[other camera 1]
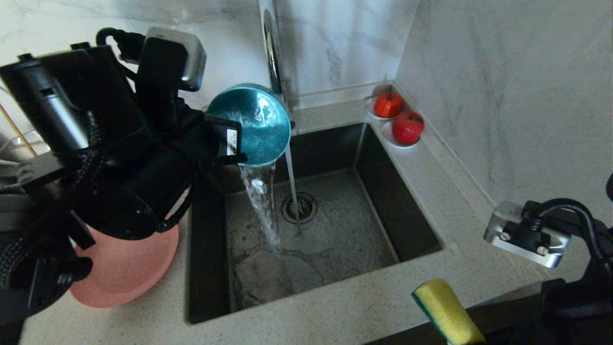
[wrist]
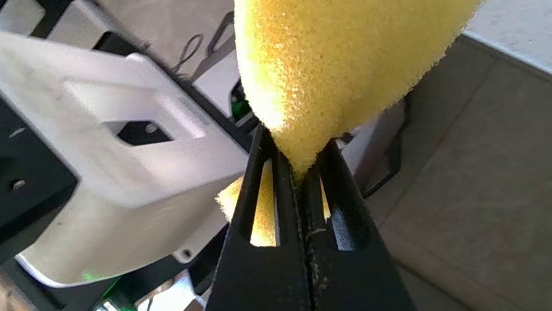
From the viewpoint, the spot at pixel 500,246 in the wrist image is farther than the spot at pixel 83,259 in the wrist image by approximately 97.6 centimetres.
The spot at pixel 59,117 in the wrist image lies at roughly 19.5 centimetres from the camera.
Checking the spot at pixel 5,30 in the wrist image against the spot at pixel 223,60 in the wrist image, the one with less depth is the spot at pixel 5,30 in the wrist image.
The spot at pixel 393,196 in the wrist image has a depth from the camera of 123.7 centimetres.
